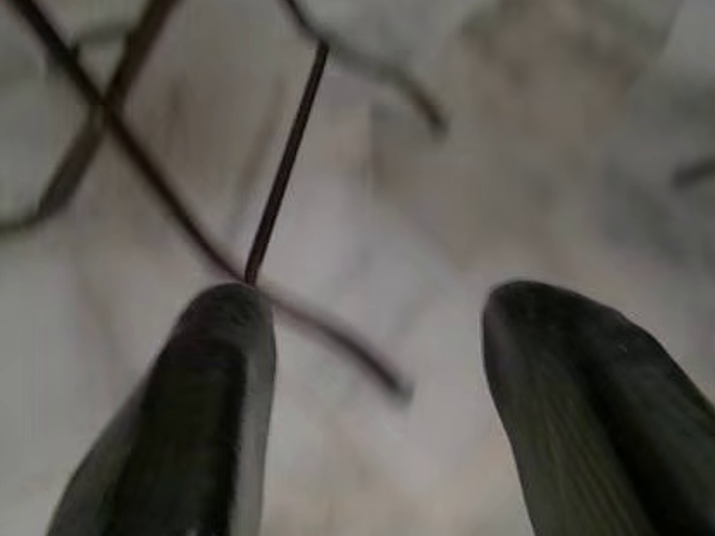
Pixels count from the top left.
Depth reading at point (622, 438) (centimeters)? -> 6.4 centimeters
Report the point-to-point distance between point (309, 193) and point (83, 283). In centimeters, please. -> 30.8 centimeters
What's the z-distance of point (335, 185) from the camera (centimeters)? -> 93.4 centimeters
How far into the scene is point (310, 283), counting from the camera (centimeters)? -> 84.8 centimeters
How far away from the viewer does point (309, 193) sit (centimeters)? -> 92.3 centimeters
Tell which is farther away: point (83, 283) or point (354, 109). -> Point (354, 109)
